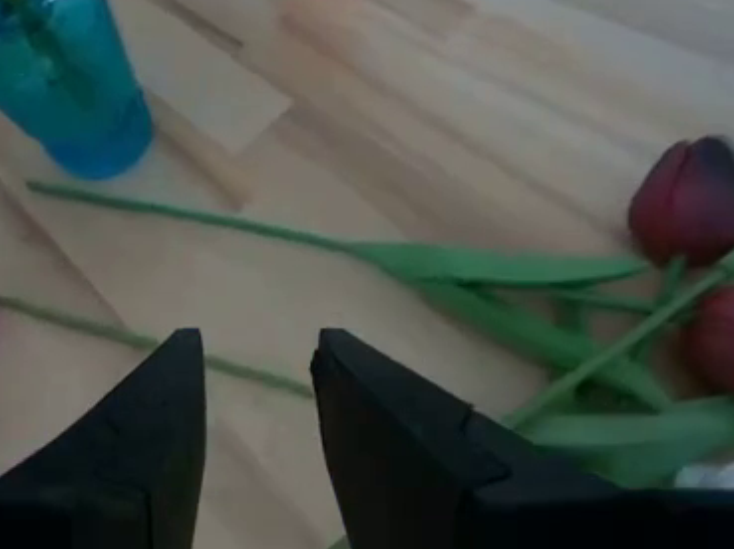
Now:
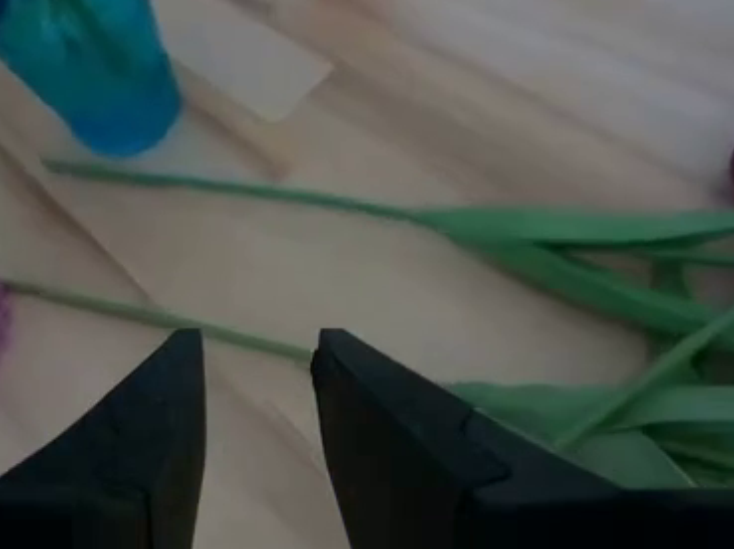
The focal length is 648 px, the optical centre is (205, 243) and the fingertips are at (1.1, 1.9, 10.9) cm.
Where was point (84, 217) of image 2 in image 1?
[61, 239]
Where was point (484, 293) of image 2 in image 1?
[410, 324]
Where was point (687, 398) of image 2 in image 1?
[568, 425]
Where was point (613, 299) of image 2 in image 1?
[519, 334]
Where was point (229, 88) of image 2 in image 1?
[197, 119]
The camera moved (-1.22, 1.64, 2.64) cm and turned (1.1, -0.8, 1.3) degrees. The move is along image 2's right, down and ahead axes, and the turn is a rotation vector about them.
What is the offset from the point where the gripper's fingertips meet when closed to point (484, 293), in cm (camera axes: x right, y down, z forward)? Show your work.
In image 1: (410, 324)
Lens distortion: small
Corrected for the turn = (410, 324) rotated by (-1.1, 0.8, -1.3) degrees = (422, 332)
Shift in x = 422 - 484 = -62 px
Pixels from centre = 422 - 205 = 217 px
Depth = (focal length × move right - pixels from centre × move ahead) / shift = (648 × (-1.22) - 217 × 2.64) / (-62) = (-790.56 - 572.88) / (-62) = -1363.44 / (-62) = 22.0 cm
Right of the camera = (x - centre x) × depth / focal length = (484 - 205) × 22.0 / 648 = 9.5 cm
Down from the camera = (y - centre y) × depth / focal length = (293 - 243) × 22.0 / 648 = 1.7 cm
From the fingertips = (right, down, depth) - fingertips = (9.5, 1.7, 22.0) - (1.1, 1.9, 10.9) = (8.4, -0.2, 11.1) cm
Between the fingers? no
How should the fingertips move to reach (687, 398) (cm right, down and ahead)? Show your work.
In image 1: (568, 425)
Lens distortion: small
Corrected for the turn = (568, 425) rotated by (-1.1, 0.8, -1.3) degrees = (586, 432)
Shift in x = 586 - 687 = -101 px
Pixels from centre = 586 - 205 = 381 px
Depth = (focal length × move right - pixels from centre × move ahead) / shift = (648 × (-1.22) - 381 × 2.64) / (-101) = (-790.56 - 1005.84) / (-101) = -1796.4 / (-101) = 17.8 cm
Right of the camera ≈ 13.4 cm
Down from the camera ≈ 4.3 cm
From the fingertips = (right, down, depth) - fingertips = (13.4, 4.3, 17.8) - (1.1, 1.9, 10.9) = (12.3, 2.4, 6.9) cm
Between the fingers? no
